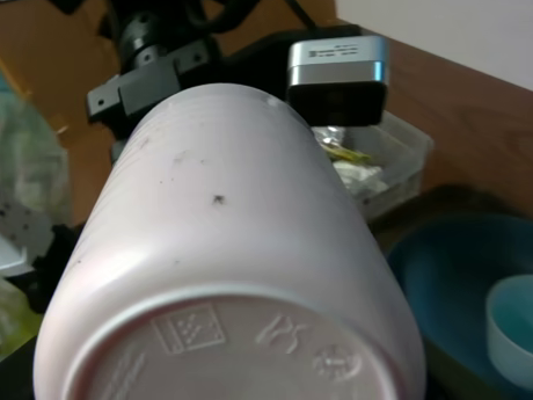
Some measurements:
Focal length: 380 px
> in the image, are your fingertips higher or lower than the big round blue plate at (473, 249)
lower
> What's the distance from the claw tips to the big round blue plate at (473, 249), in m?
0.439 metres
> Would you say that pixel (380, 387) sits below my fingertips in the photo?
yes
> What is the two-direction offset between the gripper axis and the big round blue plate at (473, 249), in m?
0.287 metres to the right and 0.167 metres down
